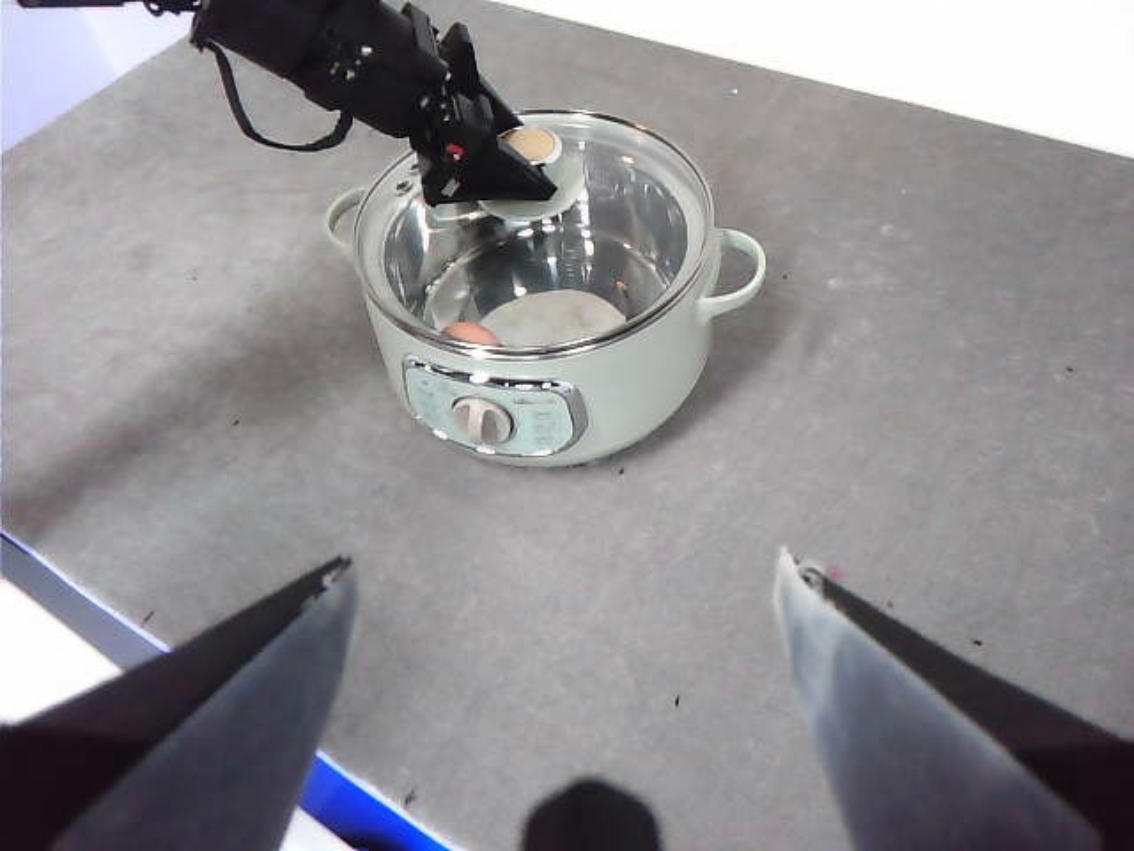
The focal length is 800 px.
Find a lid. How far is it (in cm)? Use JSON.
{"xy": [564, 273], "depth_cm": 63.9}
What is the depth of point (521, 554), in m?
0.538
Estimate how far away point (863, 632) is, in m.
0.104
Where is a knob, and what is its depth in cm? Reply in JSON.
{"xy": [482, 417], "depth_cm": 49.1}
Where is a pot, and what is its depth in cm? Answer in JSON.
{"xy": [541, 300], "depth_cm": 64.5}
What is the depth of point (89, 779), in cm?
6.6
